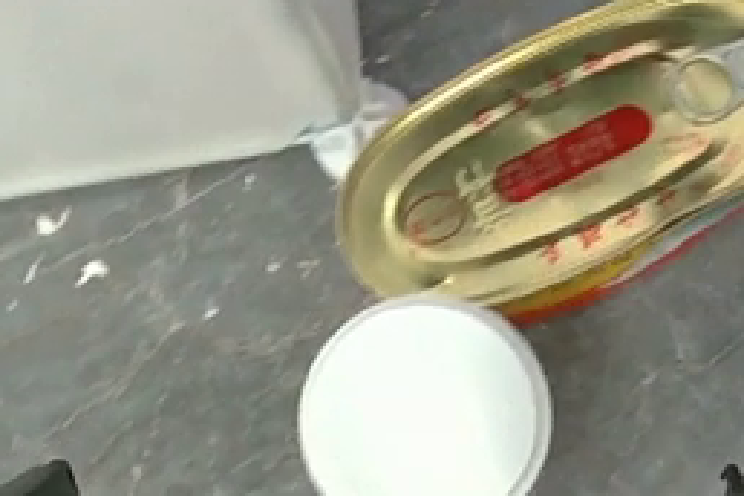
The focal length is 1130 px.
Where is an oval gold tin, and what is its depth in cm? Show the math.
Location: (630, 122)
Endpoints: (514, 46), (639, 254)
Span in pixels = √((639 − 514)² + (254 − 46)²) = 243 px
True span ≈ 7.5 cm
Depth = focal length × true span ÷ span in pixels = 1130 × 7.5 ÷ 243 = 34.9 cm
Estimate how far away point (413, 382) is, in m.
0.29
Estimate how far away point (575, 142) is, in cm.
33.5
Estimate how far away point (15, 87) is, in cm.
31.2
